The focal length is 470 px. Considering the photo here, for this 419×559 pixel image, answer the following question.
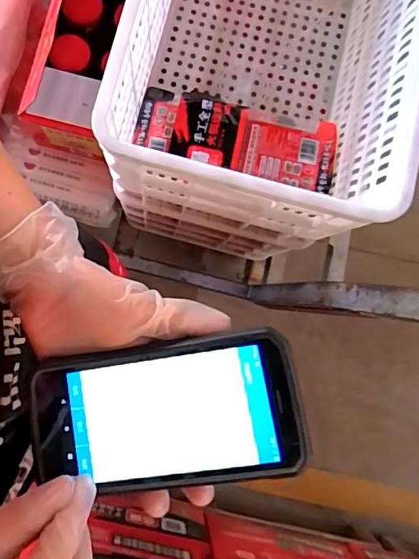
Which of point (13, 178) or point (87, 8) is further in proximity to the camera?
point (87, 8)

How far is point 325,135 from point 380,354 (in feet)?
2.620

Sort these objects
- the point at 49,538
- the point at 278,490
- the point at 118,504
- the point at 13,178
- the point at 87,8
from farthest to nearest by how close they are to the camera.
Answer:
1. the point at 278,490
2. the point at 118,504
3. the point at 87,8
4. the point at 13,178
5. the point at 49,538

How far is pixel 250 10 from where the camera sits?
0.816m

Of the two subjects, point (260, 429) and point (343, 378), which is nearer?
point (260, 429)

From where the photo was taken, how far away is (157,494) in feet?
0.964

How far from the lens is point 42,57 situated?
2.414ft

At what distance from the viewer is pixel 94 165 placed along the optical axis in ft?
3.083

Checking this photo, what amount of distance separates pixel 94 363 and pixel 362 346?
1186 millimetres

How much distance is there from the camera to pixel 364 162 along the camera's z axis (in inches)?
25.22

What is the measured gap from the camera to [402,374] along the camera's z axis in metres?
1.386

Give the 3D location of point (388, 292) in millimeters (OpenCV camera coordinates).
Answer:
(217, 9, 617)

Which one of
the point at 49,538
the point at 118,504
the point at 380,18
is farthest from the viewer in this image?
the point at 118,504

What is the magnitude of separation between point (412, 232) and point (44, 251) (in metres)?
1.308

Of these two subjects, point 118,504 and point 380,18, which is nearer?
point 380,18

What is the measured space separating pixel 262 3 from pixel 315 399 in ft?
3.260

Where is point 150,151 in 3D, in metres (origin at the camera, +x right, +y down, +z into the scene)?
(-0.065, -0.141, 0.494)

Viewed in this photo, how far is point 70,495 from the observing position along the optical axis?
0.266 m

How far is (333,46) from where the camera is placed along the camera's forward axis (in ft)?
2.782

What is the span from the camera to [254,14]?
0.816 m

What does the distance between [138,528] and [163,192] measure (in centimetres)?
67.8

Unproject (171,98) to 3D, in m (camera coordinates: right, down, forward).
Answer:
(-0.063, -0.298, 0.730)

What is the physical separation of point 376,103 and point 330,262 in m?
0.254
